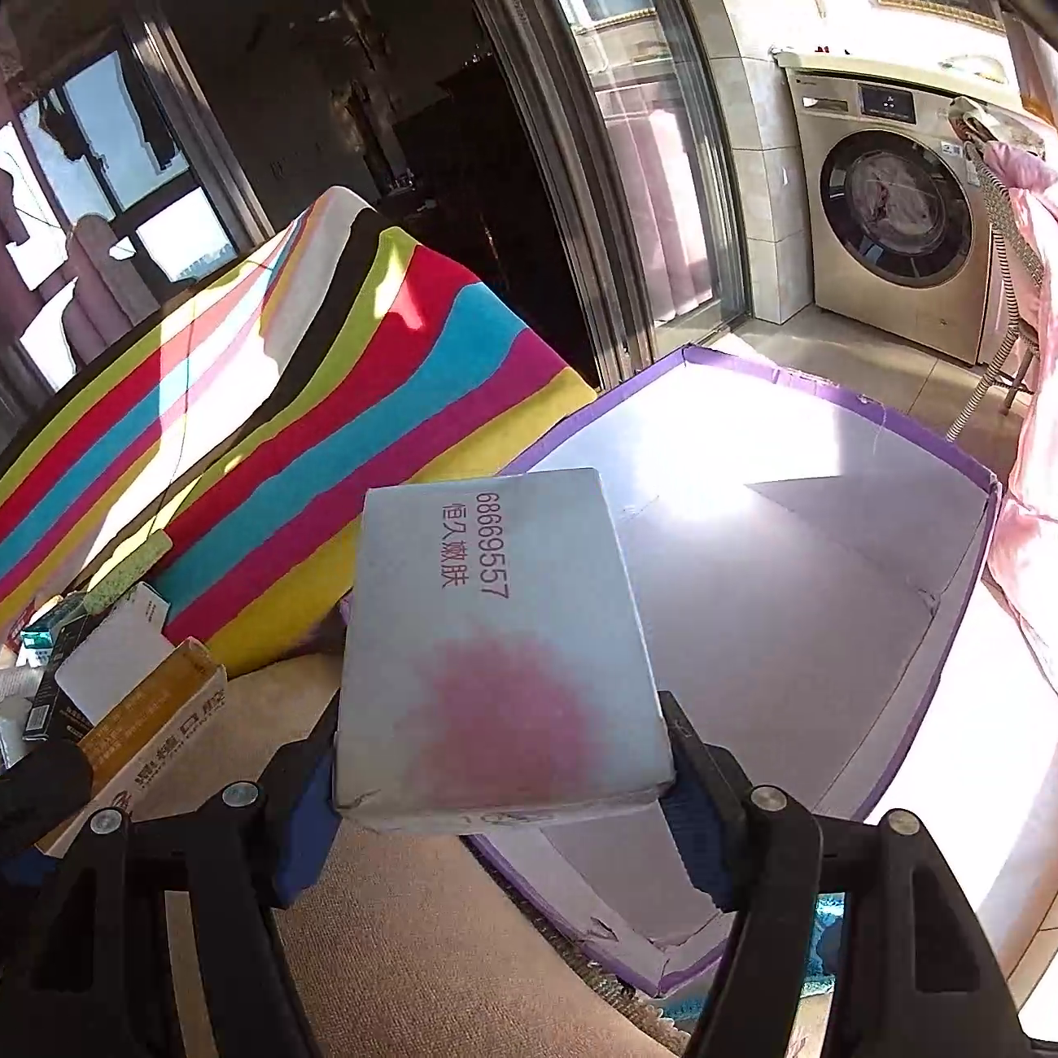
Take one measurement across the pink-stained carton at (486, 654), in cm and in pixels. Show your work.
Actual size ≈ 6.7 cm
Opposite edges: (343, 669), (644, 638)
Size in pixels = sqrt((644 - 343)^2 + (669 - 638)^2) = 303 px
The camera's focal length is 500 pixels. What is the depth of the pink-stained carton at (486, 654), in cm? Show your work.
Distance = focal length * actual size / size in pixels = 500 * 6.7 / 303 = 11.1 cm
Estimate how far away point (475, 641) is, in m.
0.11
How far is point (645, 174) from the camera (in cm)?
101.0
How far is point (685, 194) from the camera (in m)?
1.10
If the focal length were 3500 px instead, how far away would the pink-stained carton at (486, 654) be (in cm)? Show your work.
Distance = focal length * actual size / size in pixels = 3500 * 6.7 / 303 = 77.4 cm
